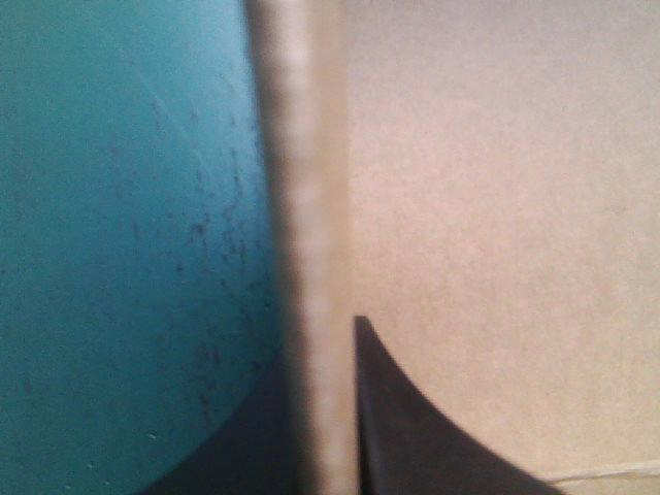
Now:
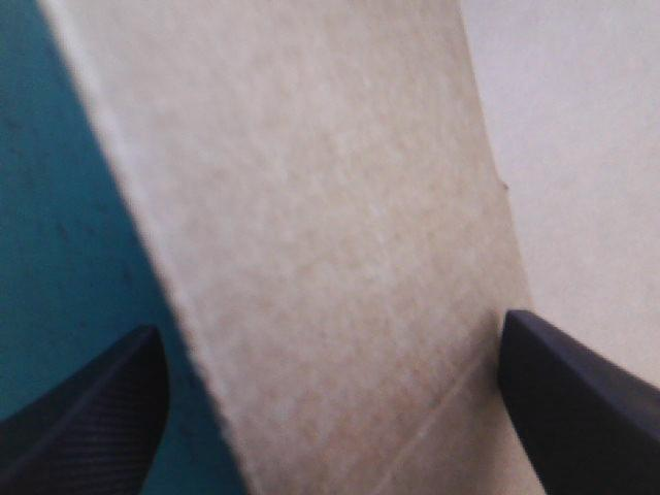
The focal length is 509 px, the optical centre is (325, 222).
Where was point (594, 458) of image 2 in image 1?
on the gripper
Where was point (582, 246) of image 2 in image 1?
[528, 275]
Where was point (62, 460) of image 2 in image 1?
on the gripper
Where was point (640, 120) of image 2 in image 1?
[572, 183]
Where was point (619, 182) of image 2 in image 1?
[556, 228]
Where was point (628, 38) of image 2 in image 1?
[564, 124]
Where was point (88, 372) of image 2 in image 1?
on the gripper
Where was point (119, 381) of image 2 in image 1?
on the gripper
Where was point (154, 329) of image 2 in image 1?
on the gripper
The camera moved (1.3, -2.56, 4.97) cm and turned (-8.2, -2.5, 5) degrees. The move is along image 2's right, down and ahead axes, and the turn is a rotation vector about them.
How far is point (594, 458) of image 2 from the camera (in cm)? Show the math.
In image 1: it moves with the camera, so can't triangulate
Depth by eye ≈ 8.2 cm
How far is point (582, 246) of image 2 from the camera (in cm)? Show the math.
In image 1: (528, 275)
Lens distortion: small
With the camera's turn undone = (528, 275) rotated by (8.2, 2.5, -5) degrees = (554, 183)
Disparity in y = 183 - 246 = -63 px
Pixels from centre = 183 - 222 = -39 px
Depth = (focal length · move down - pixels from centre · move ahead) / disparity = (509 · (-2.56) - (-39) · 4.97) / (-63) = (-1303.04 - (-193.83)) / (-63) = -1109.21 / (-63) = 17.6 cm
